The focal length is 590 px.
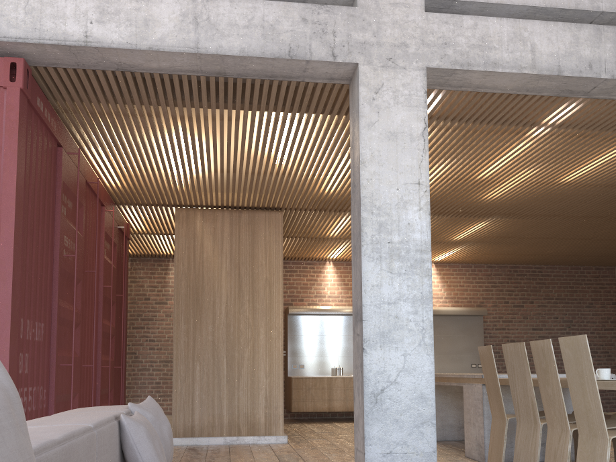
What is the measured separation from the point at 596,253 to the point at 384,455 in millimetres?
9467

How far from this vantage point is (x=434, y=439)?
4.05 metres

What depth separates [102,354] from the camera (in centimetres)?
694

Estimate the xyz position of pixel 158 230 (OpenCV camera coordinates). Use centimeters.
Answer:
(-248, 0, 980)

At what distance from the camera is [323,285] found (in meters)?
12.2

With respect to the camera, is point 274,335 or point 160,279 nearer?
point 274,335

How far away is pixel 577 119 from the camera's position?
18.7ft

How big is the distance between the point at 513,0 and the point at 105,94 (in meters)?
3.41

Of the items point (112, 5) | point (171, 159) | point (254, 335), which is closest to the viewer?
point (112, 5)

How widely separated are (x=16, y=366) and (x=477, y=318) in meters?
9.86

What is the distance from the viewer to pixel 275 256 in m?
8.19

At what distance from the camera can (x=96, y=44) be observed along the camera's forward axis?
172 inches

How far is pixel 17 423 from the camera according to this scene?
68 cm

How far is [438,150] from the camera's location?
6418mm

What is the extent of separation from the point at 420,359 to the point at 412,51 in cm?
233

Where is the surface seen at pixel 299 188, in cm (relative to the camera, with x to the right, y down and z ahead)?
(-11, -54, 773)

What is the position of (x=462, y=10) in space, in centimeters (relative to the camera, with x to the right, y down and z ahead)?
(123, -173, 501)

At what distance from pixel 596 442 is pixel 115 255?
6153mm

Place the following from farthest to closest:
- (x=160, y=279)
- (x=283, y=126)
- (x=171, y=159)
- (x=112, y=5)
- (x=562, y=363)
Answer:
(x=562, y=363)
(x=160, y=279)
(x=171, y=159)
(x=283, y=126)
(x=112, y=5)

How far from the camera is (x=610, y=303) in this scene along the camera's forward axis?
515 inches

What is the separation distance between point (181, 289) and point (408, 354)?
14.6 ft

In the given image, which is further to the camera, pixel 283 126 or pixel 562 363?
pixel 562 363
